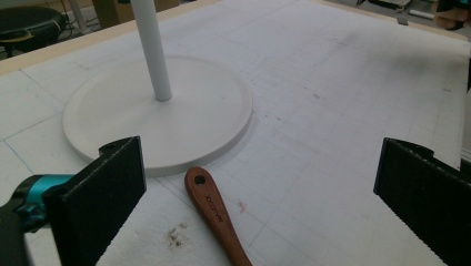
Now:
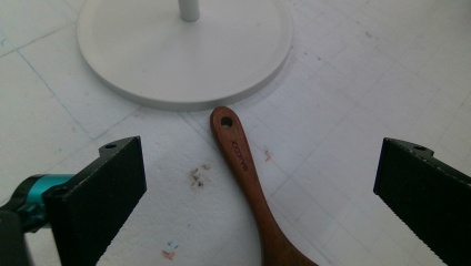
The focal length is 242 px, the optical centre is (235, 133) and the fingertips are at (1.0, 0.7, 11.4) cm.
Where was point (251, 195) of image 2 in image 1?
[228, 245]
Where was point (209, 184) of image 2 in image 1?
[187, 242]
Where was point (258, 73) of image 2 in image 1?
[225, 135]
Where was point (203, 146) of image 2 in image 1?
[180, 206]
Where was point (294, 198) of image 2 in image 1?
[272, 245]
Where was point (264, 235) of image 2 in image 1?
out of view
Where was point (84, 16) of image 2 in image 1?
[71, 105]
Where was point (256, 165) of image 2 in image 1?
[230, 217]
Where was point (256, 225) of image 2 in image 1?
out of view
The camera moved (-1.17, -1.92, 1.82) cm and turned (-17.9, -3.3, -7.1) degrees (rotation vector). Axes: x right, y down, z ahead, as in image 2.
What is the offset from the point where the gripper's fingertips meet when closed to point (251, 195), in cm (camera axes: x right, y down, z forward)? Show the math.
In image 1: (228, 245)
Lens distortion: small
With the camera's turn undone = (228, 245) rotated by (17.9, 3.3, 7.1) degrees = (234, 162)
Parallax in y = 162 − 195 = -33 px
Pixels from centre = 162 − 133 = 29 px
Depth = (focal length × move down − pixels from centre × move ahead) ÷ parallax = (242 × (-1.92) − 29 × 1.82) ÷ (-33) = (-464.64 − 52.78) ÷ (-33) = -517.42 ÷ (-33) = 15.7 cm
Right of the camera = (x − centre x) × depth ÷ focal length = (251 − 235) × 15.7 ÷ 242 = 1.0 cm
Down from the camera = (y − centre y) × depth ÷ focal length = (195 − 133) × 15.7 ÷ 242 = 4.0 cm
From the fingertips = (right, down, depth) − fingertips = (1.0, 4.0, 15.7) − (1.0, 0.7, 11.4) = (0.0, 3.3, 4.3) cm
Would the fingertips close on that exact spot? no
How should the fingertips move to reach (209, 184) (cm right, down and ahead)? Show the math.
In image 1: (187, 242)
Lens distortion: small
With the camera's turn undone = (187, 242) rotated by (17.9, 3.3, 7.1) degrees = (197, 154)
Parallax in y = 154 − 184 = -30 px
Pixels from centre = 154 − 133 = 21 px
Depth = (focal length × move down − pixels from centre × move ahead) ÷ parallax = (242 × (-1.92) − 21 × 1.82) ÷ (-30) = (-464.64 − 38.22) ÷ (-30) = -502.86 ÷ (-30) = 16.8 cm
Right of the camera = (x − centre x) × depth ÷ focal length = (209 − 235) × 16.8 ÷ 242 = -1.8 cm
Down from the camera = (y − centre y) × depth ÷ focal length = (184 − 133) × 16.8 ÷ 242 = 3.5 cm
From the fingertips = (right, down, depth) − fingertips = (-1.8, 3.5, 16.8) − (1.0, 0.7, 11.4) = (-2.8, 2.8, 5.4) cm
Would the fingertips close on that exact spot? no
